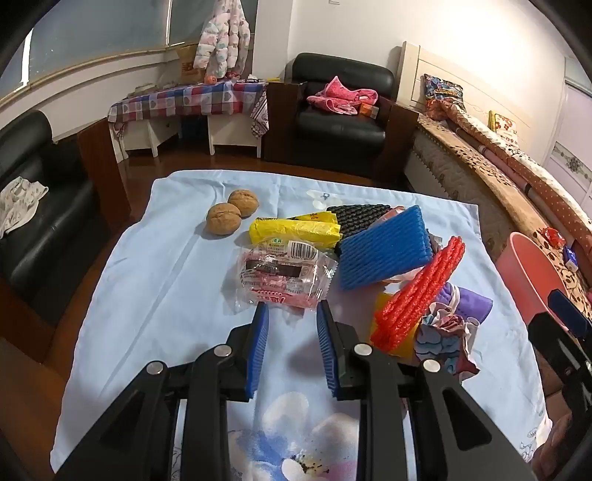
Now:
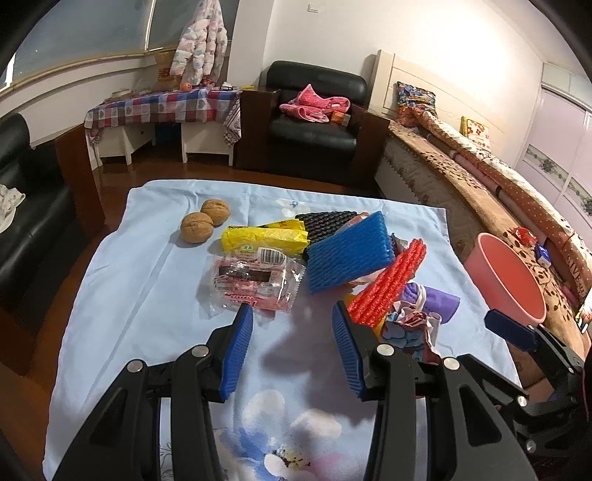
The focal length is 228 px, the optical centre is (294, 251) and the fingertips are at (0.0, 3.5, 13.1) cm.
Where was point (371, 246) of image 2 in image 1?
[408, 243]
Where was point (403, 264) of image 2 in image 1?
[442, 263]
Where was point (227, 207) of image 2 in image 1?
[256, 198]
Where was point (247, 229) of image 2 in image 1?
[277, 221]
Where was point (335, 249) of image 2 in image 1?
[369, 245]
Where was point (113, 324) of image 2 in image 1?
[132, 318]
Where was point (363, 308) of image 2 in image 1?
[400, 310]
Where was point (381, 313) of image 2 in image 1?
[418, 316]
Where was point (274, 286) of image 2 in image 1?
[304, 282]
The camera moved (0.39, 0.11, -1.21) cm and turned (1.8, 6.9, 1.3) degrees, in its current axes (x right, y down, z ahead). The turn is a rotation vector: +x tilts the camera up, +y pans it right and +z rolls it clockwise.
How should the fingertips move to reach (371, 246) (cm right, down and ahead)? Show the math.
Same point in image 1: (408, 243)
Lens distortion: small
Corrected for the turn = (408, 243) rotated by (-1.8, -6.9, -1.3) degrees = (375, 248)
Parallax in x = 375 - 371 = 4 px, too small to triangulate
Depth ≈ 17.8 cm
Right of the camera ≈ 6.3 cm
Down from the camera ≈ -0.4 cm
Offset = (right, down, depth) - fingertips = (6.3, -0.4, 17.8) - (0.0, 3.5, 13.1) = (6.3, -3.9, 4.7) cm
Would closing now pinch that exact spot? no
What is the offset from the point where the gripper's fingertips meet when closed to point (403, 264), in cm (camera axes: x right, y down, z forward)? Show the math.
Same point in image 1: (442, 263)
Lens distortion: too large to triangulate
Depth ≈ 15.4 cm
Right of the camera ≈ 8.0 cm
Down from the camera ≈ 1.0 cm
Offset = (right, down, depth) - fingertips = (8.0, 1.0, 15.4) - (0.0, 3.5, 13.1) = (8.0, -2.5, 2.3) cm
Would closing now pinch that exact spot? no
